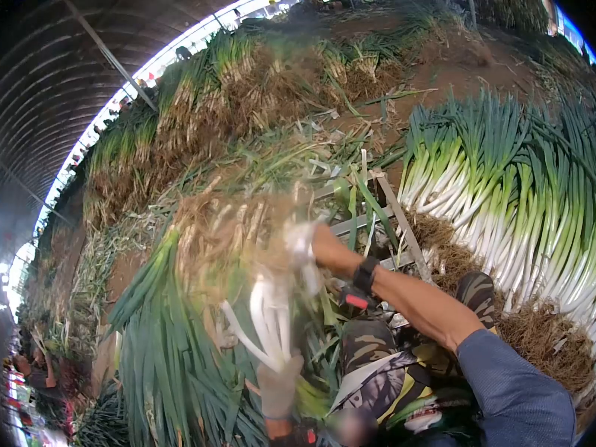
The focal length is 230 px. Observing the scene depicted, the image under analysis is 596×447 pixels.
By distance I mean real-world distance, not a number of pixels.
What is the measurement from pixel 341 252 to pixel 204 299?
1.416ft

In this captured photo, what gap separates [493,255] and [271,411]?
0.700 metres

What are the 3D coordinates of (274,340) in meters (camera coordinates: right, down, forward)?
(-0.040, 0.194, 0.346)

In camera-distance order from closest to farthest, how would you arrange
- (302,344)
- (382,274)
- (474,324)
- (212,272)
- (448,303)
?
1. (474,324)
2. (448,303)
3. (382,274)
4. (302,344)
5. (212,272)

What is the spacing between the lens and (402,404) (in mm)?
327

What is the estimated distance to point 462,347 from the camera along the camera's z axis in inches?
8.45

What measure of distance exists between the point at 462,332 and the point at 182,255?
73.7 cm

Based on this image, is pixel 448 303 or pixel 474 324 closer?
pixel 474 324

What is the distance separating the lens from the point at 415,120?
3.531ft

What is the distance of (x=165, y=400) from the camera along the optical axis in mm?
373

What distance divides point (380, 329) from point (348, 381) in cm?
12.6

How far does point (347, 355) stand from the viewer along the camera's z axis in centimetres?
39.0

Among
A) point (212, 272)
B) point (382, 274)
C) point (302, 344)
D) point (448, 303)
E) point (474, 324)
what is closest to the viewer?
point (474, 324)

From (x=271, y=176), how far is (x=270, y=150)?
32.4 centimetres

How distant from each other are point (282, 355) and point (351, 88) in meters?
1.687

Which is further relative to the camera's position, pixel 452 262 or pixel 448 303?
pixel 452 262

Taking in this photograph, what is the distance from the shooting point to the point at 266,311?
0.352 m

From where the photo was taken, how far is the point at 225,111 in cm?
156.5

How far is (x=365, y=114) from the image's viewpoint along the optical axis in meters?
1.376

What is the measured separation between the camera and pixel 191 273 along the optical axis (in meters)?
0.661

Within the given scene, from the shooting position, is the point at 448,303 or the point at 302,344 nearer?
the point at 448,303

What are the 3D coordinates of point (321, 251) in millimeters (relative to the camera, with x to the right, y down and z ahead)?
(40, 48, 387)

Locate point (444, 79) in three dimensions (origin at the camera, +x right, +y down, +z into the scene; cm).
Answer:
(116.5, -117.8, 127.9)
